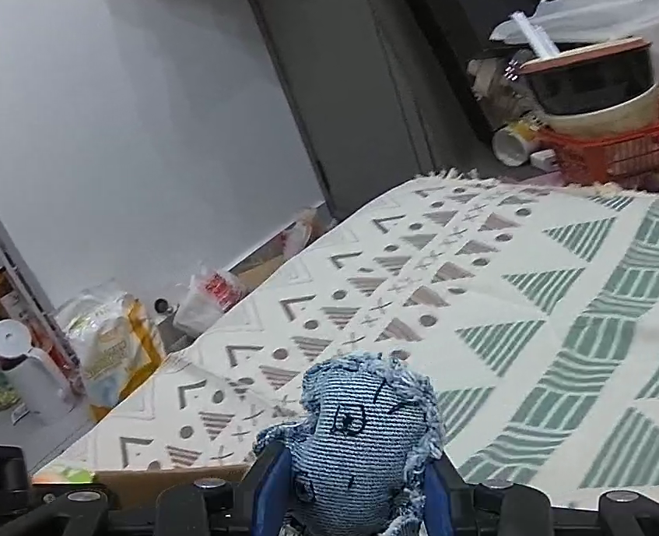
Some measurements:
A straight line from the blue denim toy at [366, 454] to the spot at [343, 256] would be five hundred sixty-six millimetres long.
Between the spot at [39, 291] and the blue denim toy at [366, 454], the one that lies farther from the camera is the spot at [39, 291].
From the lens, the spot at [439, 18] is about eight hundred millimetres away.
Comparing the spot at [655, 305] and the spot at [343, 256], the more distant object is the spot at [343, 256].
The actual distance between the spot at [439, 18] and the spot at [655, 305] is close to five hundred sixty millimetres.
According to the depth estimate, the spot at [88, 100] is one thousand three hundred fifty-eight millimetres from the camera.
